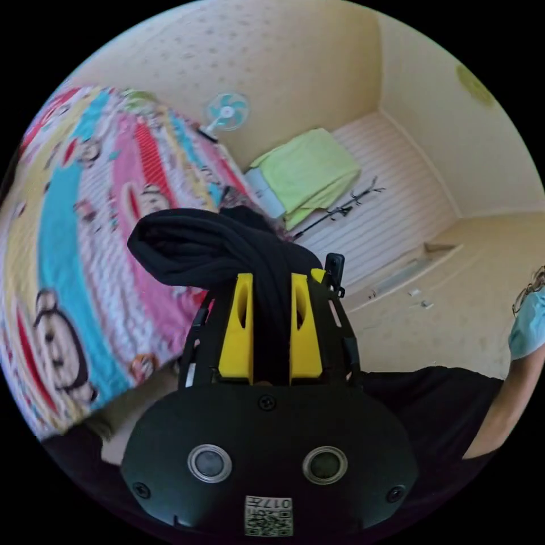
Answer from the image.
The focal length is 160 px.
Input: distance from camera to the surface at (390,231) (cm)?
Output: 179.8 cm.
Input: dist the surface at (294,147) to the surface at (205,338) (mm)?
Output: 2442 mm.
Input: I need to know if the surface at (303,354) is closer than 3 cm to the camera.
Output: Nope.
